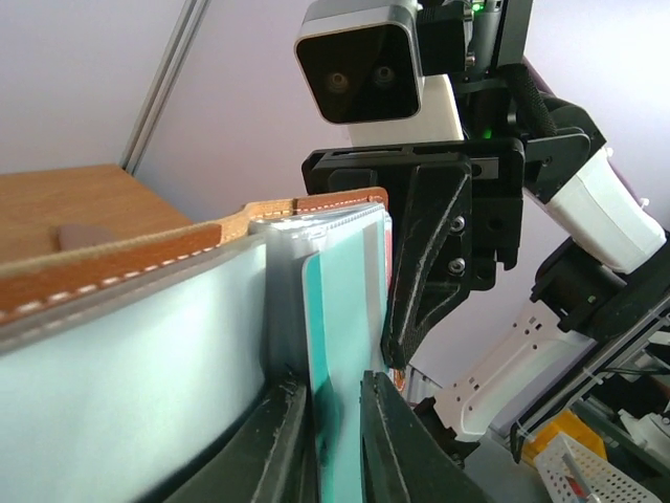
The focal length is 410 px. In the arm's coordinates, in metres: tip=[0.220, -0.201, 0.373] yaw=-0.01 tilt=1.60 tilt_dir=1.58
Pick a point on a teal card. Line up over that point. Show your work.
Teal card: pixel (345, 275)
Spot straight below the gripper: (332, 395)
Offset right in the picture ≈ -0.010 m, ignoring height (the point only appears right of the landing spot because of the viewpoint)
Offset up in the picture ≈ 0.014 m
Picture right, in the arm's axes = (cos(yaw), sin(yaw)) = (cos(-0.01), sin(-0.01)) = (1.000, -0.010)
Picture up, in the arm's axes = (-sin(yaw), cos(yaw)) = (0.010, 1.000)
Move = offset right × picture right + offset up × picture up = -0.010 × (1.000, -0.010) + 0.014 × (0.010, 1.000) = (-0.010, 0.014) m
Target = tip + move = (0.220, -0.201) + (-0.010, 0.014) = (0.210, -0.187) m
Length of the move = √((-0.010)² + 0.014²) = 0.017 m
Lined up before moving (within 0.02 m)? 0.017 < 0.02, so yes
